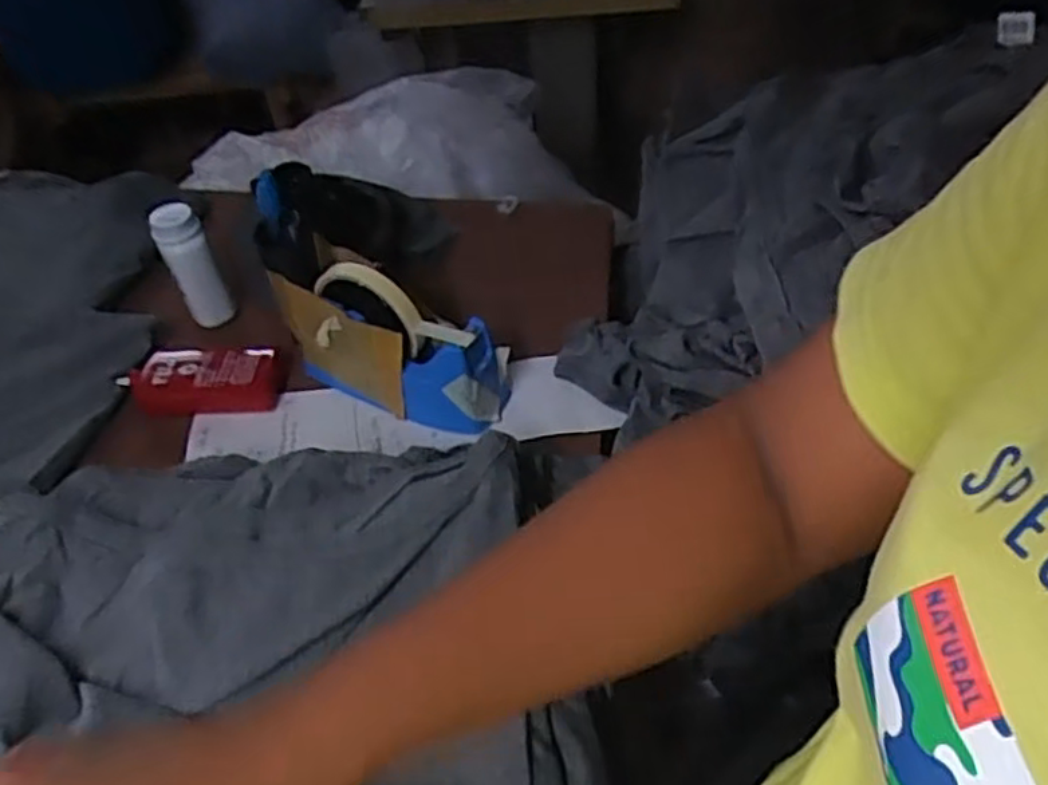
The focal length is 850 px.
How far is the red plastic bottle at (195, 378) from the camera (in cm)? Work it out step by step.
Opposite edges: (125, 384), (285, 380)
Actual span ~ 12.1 cm
Apparent span = sqrt((285 - 125)**2 + (384 - 380)**2) = 160 px
Distance = focal length * actual span / apparent span = 850 * 12.1 / 160 = 64.3 cm
